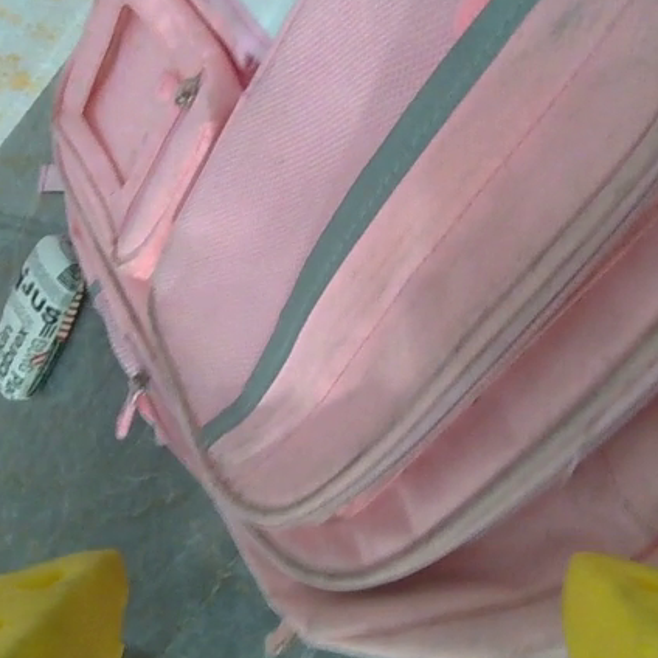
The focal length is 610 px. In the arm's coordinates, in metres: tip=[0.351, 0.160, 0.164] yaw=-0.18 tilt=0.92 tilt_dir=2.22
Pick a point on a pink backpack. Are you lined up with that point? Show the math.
Pink backpack: pixel (433, 253)
Going straight down, the gripper lands at: (586, 517)
Error right in the image ≈ -0.023 m
Error up in the image ≈ 0.068 m
Image right, in the arm's axes = (cos(yaw), sin(yaw)) = (cos(-0.18), sin(-0.18)) = (0.984, -0.179)
Image up, in the arm's axes = (-sin(yaw), cos(yaw)) = (0.179, 0.984)
Move = error right × image right + error up × image up = -0.023 × (0.984, -0.179) + 0.068 × (0.179, 0.984) = (-0.010, 0.071) m
Target = tip + move = (0.351, 0.160) + (-0.010, 0.071) = (0.341, 0.231) m
Distance to move = √((-0.010)² + 0.071²) = 0.072 m
Lined up (within 0.02 m)? 0.072 ≥ 0.02, so no
